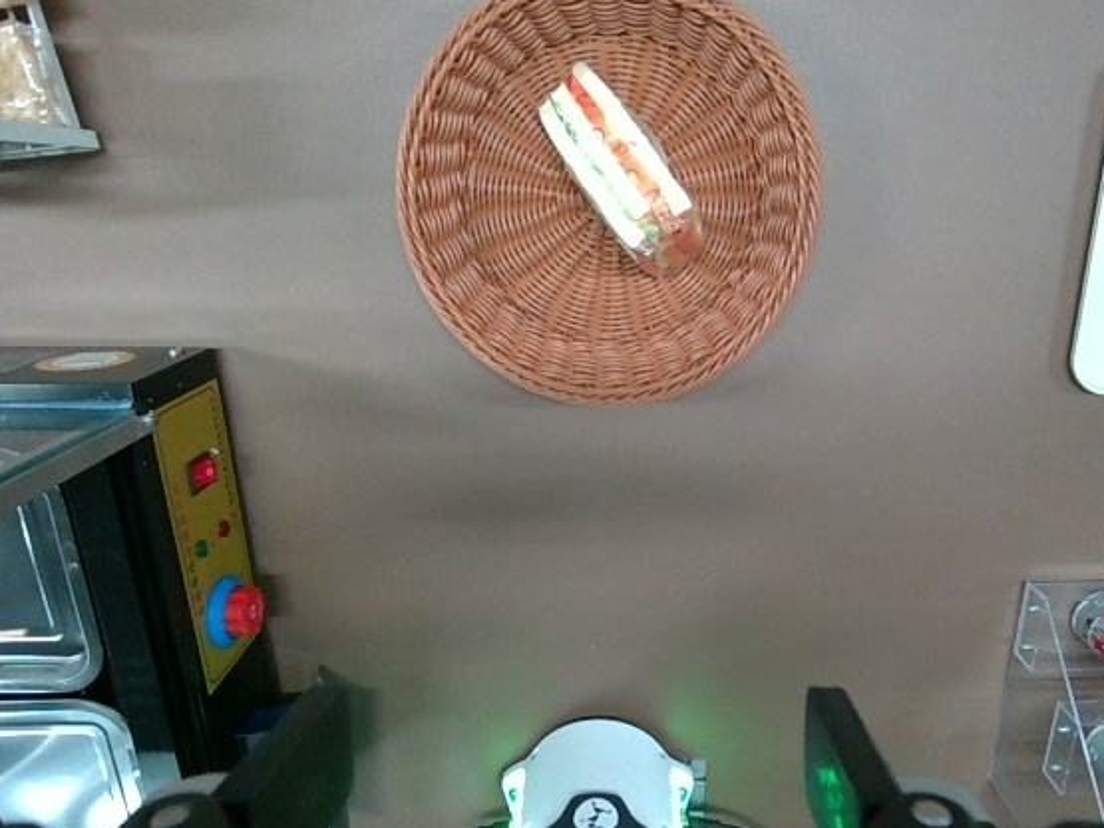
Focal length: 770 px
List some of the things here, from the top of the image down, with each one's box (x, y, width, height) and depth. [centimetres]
plastic food package: [539, 62, 165, 215], 48.0 cm
clear plastic container: [0, 488, 103, 207], 55.7 cm

